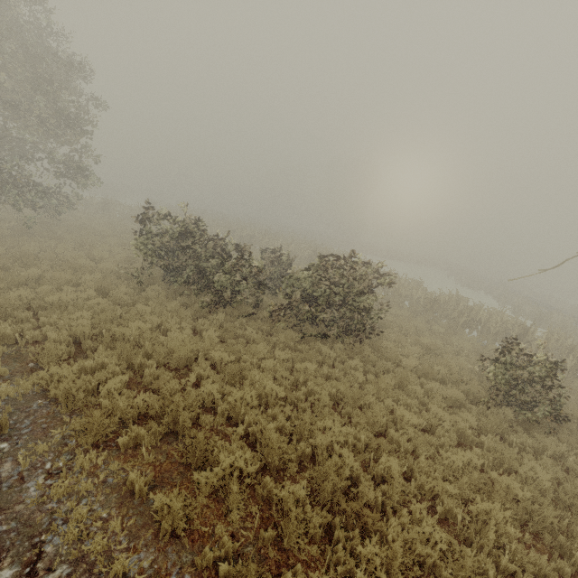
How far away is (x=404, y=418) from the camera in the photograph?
6.90m

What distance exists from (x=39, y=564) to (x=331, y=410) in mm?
5381

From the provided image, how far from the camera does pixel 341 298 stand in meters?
10.2

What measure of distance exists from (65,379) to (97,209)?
29.5 metres

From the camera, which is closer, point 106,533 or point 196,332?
point 106,533

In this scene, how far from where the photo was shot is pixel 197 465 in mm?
4984

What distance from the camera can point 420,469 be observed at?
580 centimetres

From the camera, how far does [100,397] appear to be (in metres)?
5.90

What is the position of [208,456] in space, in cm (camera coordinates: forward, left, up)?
(502, 140, -291)

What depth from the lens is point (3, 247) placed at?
12.4m

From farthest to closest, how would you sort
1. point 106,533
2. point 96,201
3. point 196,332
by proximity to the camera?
point 96,201
point 196,332
point 106,533

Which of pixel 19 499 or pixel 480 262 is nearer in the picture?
pixel 19 499

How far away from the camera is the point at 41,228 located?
16844mm

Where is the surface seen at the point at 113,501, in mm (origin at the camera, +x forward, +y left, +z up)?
(4211, 2559, -3099)

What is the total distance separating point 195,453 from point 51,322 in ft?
20.3

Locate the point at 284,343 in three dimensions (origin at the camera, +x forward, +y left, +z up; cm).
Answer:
(965, 17, -182)

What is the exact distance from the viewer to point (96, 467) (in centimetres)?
464

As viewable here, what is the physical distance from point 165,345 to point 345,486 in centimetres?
564

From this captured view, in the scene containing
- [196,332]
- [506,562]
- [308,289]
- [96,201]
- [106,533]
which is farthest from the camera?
[96,201]

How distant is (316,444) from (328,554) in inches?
64.5

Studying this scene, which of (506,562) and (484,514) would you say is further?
(484,514)
